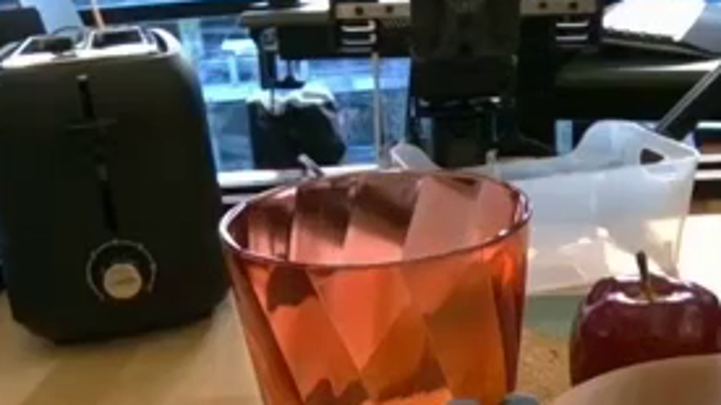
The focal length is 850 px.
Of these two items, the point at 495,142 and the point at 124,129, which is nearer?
the point at 124,129

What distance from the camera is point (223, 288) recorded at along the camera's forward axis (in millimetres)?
569

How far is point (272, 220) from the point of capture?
0.243 m

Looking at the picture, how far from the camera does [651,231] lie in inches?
22.27

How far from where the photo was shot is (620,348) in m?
0.344

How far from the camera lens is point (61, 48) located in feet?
1.964

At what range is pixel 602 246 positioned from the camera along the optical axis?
22.15 inches

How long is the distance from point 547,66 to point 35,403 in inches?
28.35

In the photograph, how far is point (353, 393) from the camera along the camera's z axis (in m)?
0.196

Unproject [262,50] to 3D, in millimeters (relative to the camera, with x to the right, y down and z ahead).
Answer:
(-132, -203, 1183)

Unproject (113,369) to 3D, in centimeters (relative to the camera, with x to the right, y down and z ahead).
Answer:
(-15.1, 10.3, 51.7)

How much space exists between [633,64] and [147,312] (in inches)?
27.15

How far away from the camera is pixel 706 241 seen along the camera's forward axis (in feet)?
2.060

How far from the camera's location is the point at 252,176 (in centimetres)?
87.2

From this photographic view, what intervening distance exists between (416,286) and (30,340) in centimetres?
44.6

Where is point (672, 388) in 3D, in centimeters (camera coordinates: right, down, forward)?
(11.9, 7.1, 31.3)

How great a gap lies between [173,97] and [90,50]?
6.2cm

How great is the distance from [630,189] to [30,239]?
0.381 meters

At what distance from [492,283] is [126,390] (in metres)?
0.344
